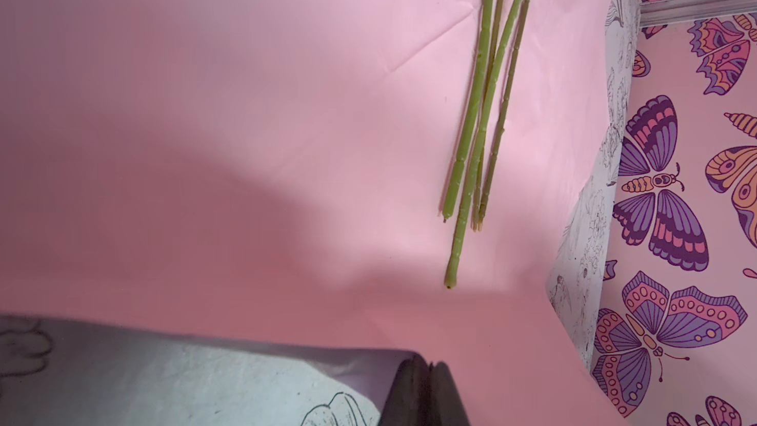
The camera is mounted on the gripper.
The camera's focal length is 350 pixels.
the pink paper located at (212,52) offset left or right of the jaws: left 5.7 cm
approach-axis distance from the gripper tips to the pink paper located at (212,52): 4.0 cm
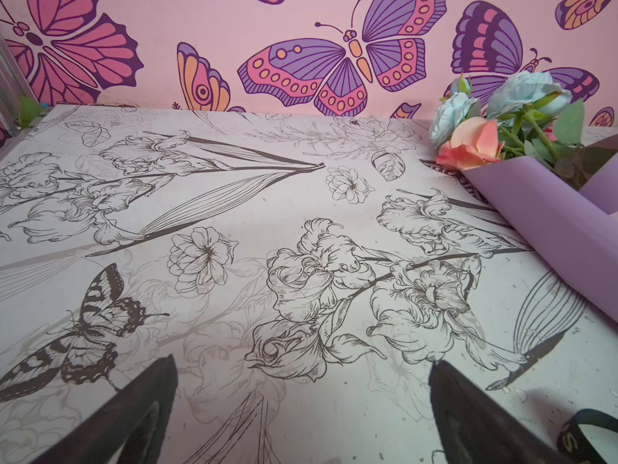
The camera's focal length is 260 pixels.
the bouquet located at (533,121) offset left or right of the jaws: right 27.6 cm
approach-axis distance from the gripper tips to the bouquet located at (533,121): 25.8 cm
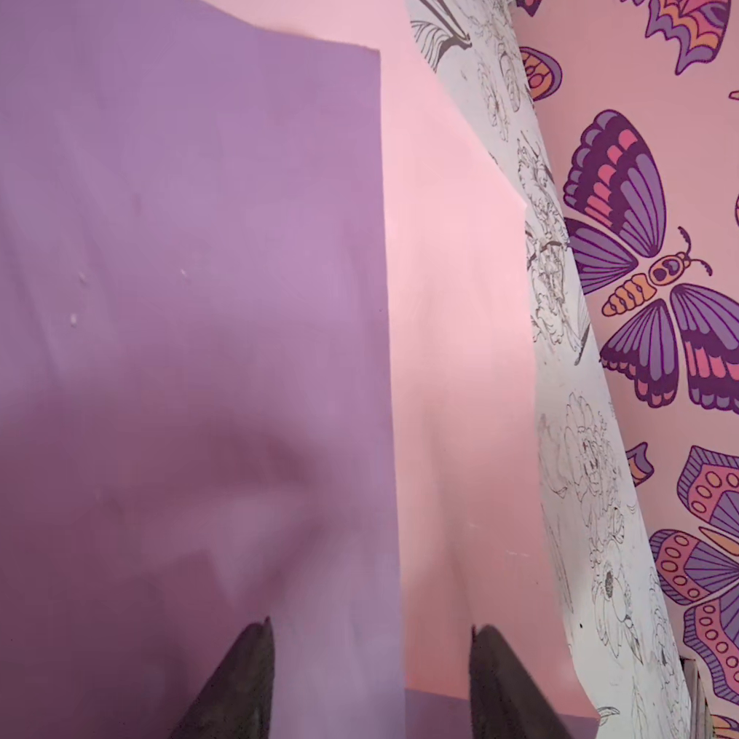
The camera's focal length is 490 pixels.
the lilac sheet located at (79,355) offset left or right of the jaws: left 5.2 cm
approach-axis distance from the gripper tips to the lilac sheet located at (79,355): 2.2 cm
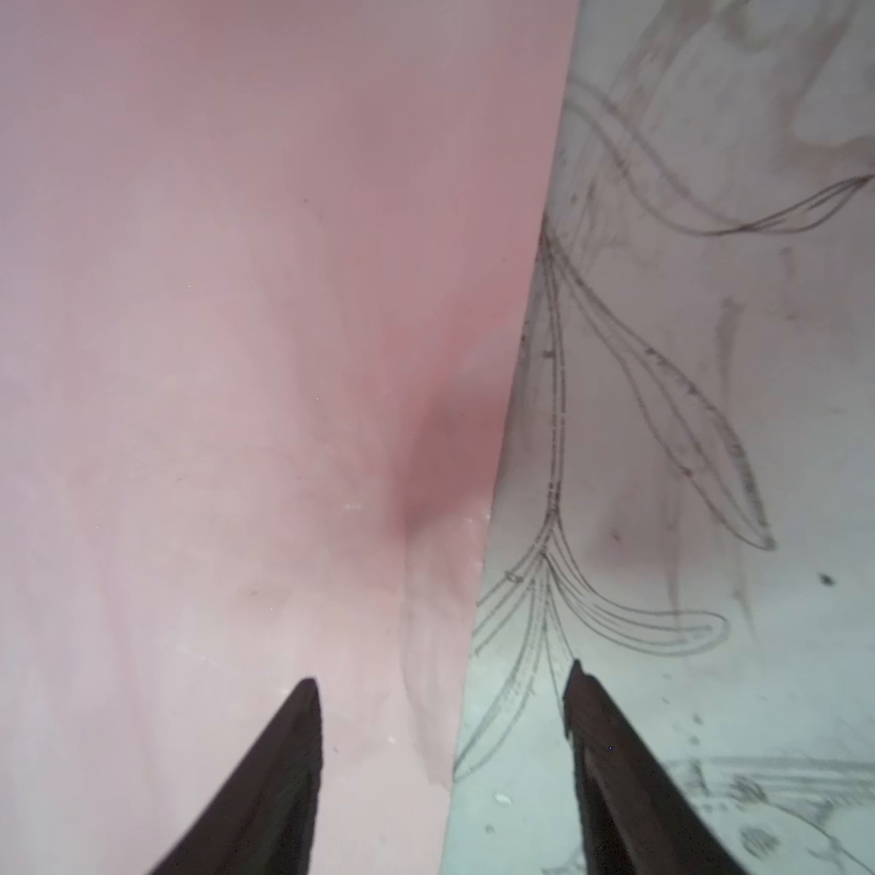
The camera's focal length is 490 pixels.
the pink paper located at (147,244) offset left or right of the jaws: left 7.8 cm
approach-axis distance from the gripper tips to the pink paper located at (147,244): 7.8 cm
